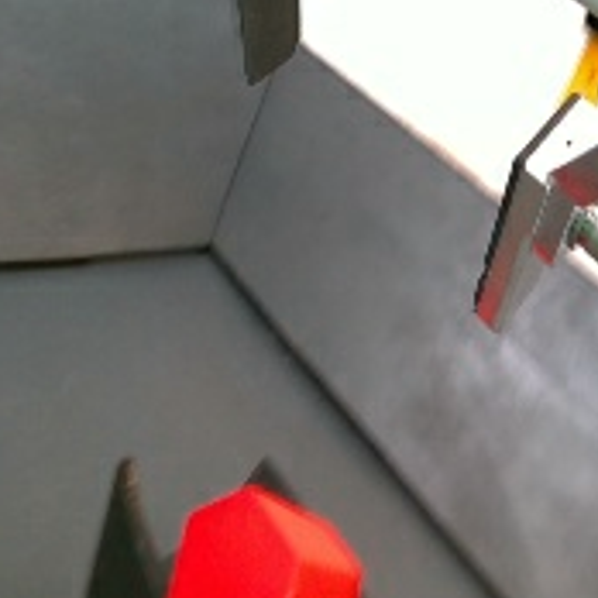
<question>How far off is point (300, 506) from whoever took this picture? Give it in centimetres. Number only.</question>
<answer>29.7</answer>
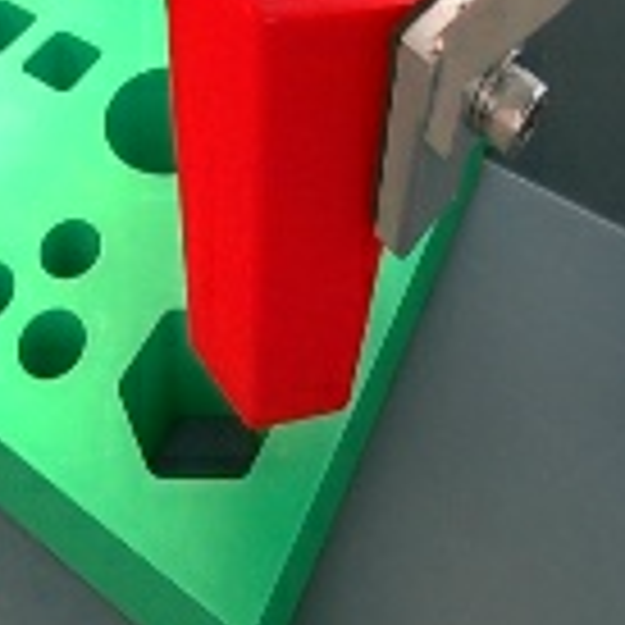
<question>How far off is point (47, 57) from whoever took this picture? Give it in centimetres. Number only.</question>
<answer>31.2</answer>
